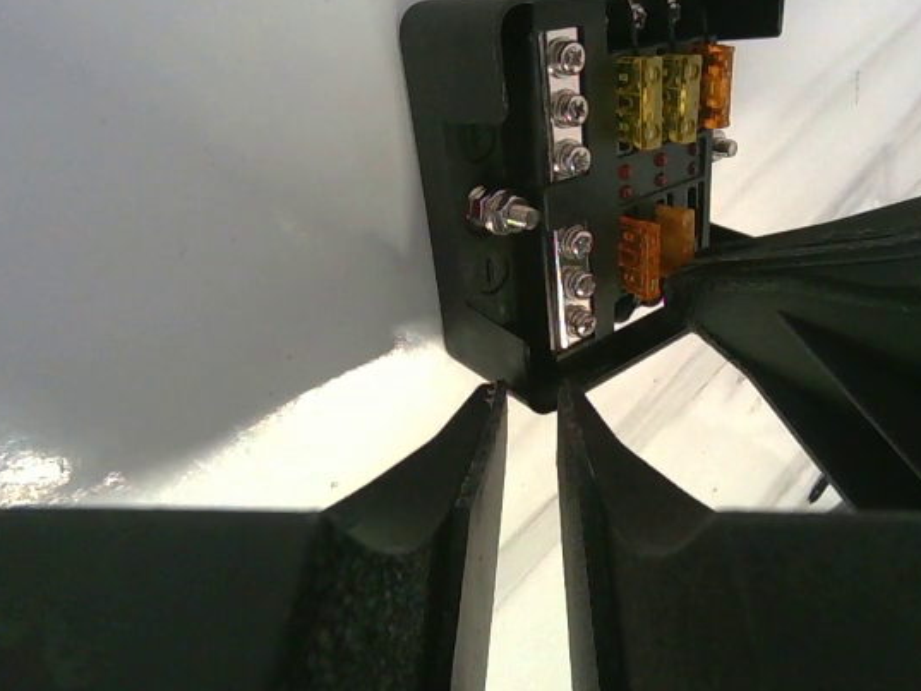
I'd like the real length of the fuse @ <638, 71>, please. Answer in centimetres.
=> 1.8 centimeters
the depth at the fuse @ <638, 71>?
A: 54.1 centimeters
B: 27.0 centimeters
C: 108.3 centimeters
D: 13.5 centimeters
=> D: 13.5 centimeters
